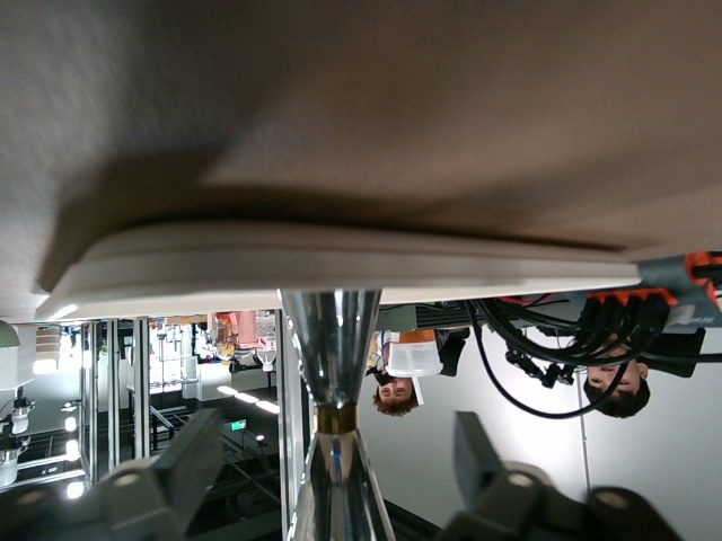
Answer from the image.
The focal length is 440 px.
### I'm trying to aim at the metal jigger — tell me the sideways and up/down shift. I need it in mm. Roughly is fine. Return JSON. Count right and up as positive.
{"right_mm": 3, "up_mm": -7}

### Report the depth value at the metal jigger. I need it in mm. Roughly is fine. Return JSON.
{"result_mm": 135}

